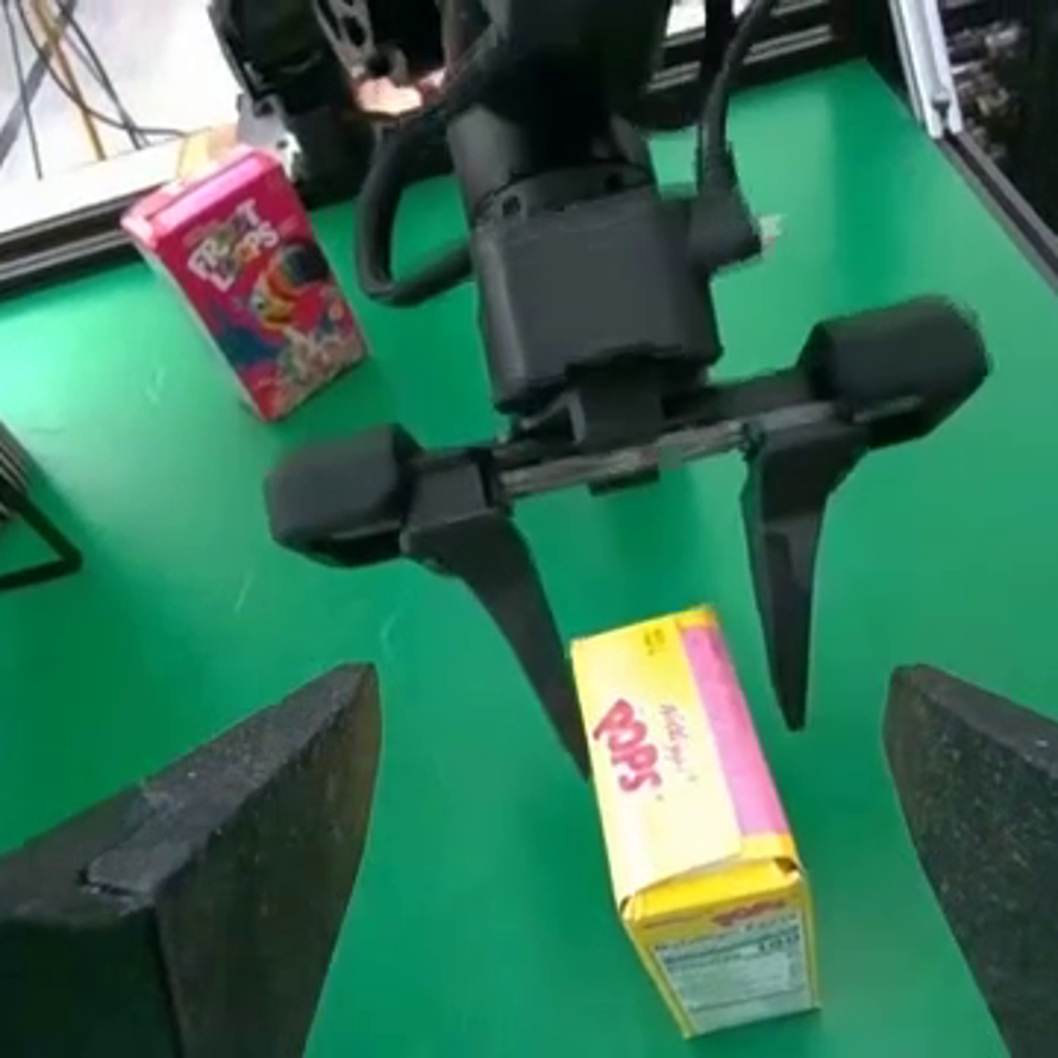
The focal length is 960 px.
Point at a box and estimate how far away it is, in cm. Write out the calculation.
Location: (700, 847)
Edge pixels: (605, 845), (776, 802)
Size in pixels = sqrt((776 - 605)^2 + (845 - 802)^2) = 176 px
True size: about 3.8 cm
Distance = focal length * true size / size in pixels = 960 * 3.8 / 176 = 20.7 cm
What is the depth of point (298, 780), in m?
0.080
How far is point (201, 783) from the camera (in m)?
0.075
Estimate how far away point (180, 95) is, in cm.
262.6
